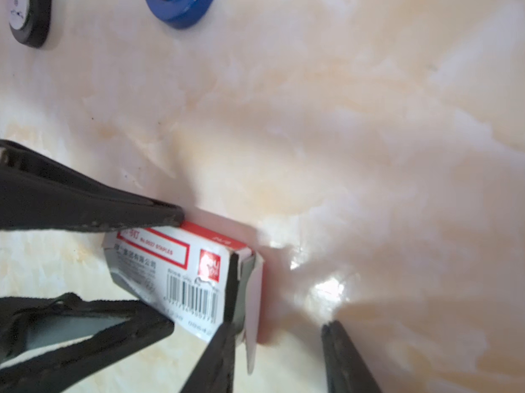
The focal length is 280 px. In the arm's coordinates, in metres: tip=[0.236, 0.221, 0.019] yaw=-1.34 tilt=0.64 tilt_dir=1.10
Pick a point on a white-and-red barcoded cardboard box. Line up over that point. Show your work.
White-and-red barcoded cardboard box: pixel (186, 268)
Spot straight below the gripper: (291, 321)
Offset right in the image ≈ -0.038 m
Offset up in the image ≈ 0.016 m
Image right, in the arm's axes = (cos(yaw), sin(yaw)) = (cos(-1.34), sin(-1.34)) = (0.229, -0.973)
Image up, in the arm's axes = (-sin(yaw), cos(yaw)) = (0.973, 0.229)
Move = offset right * image right + offset up * image up = -0.038 * (0.229, -0.973) + 0.016 * (0.973, 0.229) = (0.007, 0.041) m
Target = tip + move = (0.236, 0.221) + (0.007, 0.041) = (0.243, 0.262) m
Distance to move = sqrt(0.007^2 + 0.041^2) = 0.042 m
Already lined up (within 0.02 m)? 0.042 >= 0.02, so no
